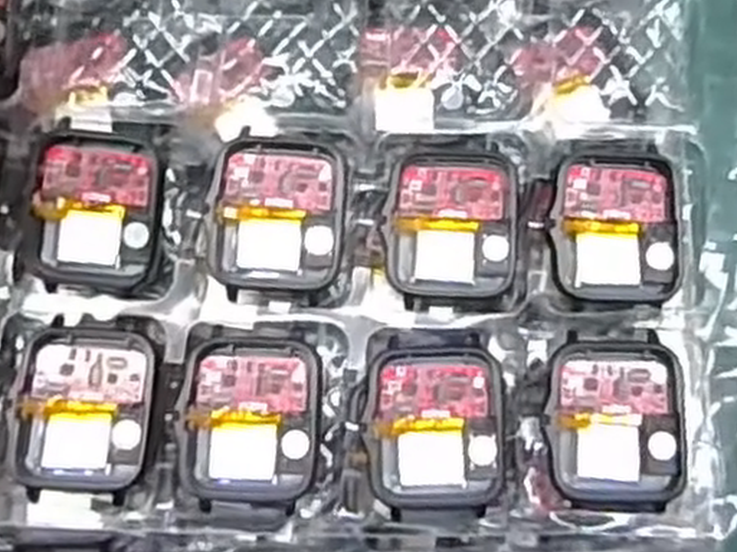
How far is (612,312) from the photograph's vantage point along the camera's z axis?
27.1 centimetres

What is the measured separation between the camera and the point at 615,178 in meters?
0.276

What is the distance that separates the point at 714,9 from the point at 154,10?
0.168 metres

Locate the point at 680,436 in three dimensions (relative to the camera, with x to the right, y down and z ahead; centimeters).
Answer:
(8.5, 4.4, 26.5)

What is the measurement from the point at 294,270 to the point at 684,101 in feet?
0.410

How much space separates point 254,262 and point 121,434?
5.8 centimetres

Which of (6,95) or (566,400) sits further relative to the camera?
(6,95)

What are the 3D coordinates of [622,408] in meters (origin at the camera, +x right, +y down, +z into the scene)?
(0.070, 0.037, 0.269)

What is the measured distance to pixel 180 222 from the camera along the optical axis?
29.1 centimetres

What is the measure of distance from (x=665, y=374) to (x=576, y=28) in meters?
0.107

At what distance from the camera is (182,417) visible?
10.72 inches

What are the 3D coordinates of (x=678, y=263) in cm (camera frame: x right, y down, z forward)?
(8.7, -0.3, 27.1)

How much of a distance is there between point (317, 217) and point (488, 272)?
0.051 m

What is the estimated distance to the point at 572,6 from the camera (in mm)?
292

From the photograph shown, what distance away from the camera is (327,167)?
28.0cm

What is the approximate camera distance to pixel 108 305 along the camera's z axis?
0.976 ft

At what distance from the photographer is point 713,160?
0.276 m

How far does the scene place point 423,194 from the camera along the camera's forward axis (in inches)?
11.18

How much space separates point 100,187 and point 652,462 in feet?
0.564
